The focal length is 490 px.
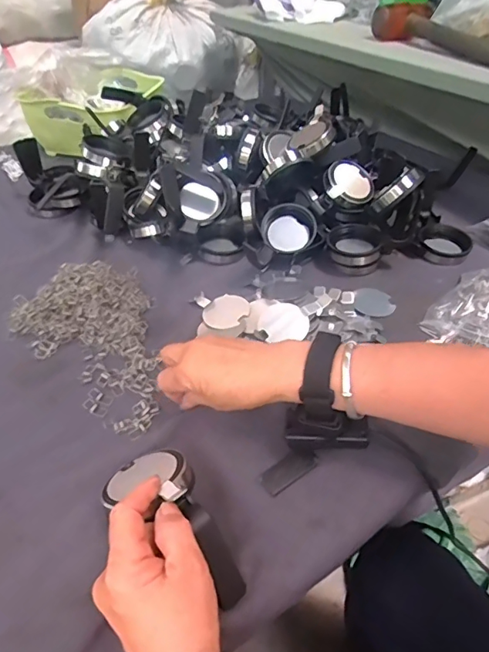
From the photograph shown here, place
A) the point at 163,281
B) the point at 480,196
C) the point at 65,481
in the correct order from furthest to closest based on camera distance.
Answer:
the point at 480,196 > the point at 163,281 > the point at 65,481

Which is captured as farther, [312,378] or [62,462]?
[62,462]

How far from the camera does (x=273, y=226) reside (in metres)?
0.656

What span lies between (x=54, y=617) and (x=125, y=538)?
3.85 inches

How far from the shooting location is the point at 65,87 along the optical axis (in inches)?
36.15

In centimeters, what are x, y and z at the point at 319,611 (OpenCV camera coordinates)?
(11.4, 43.4, 73.7)

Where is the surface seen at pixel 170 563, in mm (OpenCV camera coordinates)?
(-45, 145, 296)

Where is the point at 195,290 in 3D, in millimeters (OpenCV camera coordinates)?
(-61, -44, 608)

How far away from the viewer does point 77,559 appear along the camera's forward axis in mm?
365

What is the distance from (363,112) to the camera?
99.4cm

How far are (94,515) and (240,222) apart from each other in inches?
16.96

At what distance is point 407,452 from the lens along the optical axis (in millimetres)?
417

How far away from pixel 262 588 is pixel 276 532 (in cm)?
4.1

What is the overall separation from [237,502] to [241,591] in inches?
2.76

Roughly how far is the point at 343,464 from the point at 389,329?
186 mm

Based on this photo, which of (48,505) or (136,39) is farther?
(136,39)

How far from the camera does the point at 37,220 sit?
0.729m

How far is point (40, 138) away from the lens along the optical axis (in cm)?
90.6

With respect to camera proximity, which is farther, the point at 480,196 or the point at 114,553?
the point at 480,196

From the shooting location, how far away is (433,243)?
692mm

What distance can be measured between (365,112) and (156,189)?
0.559 meters

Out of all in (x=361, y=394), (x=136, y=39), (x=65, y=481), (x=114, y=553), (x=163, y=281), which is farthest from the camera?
(x=136, y=39)

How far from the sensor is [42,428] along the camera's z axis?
449 mm
